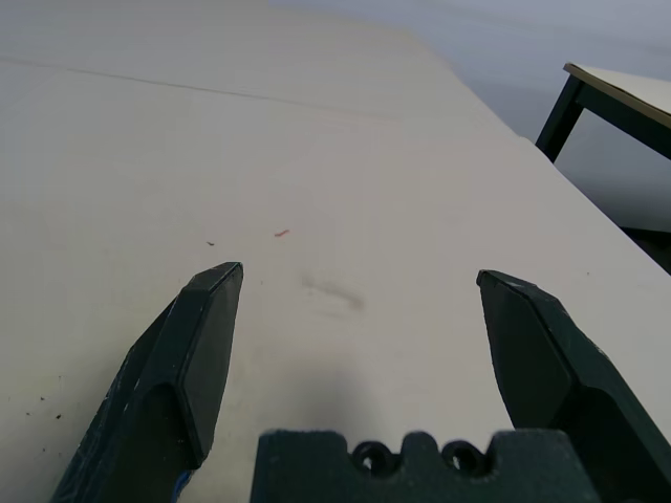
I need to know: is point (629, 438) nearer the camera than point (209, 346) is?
yes
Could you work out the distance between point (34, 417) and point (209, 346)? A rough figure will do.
about 86 millimeters
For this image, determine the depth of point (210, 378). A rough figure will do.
about 93 millimeters
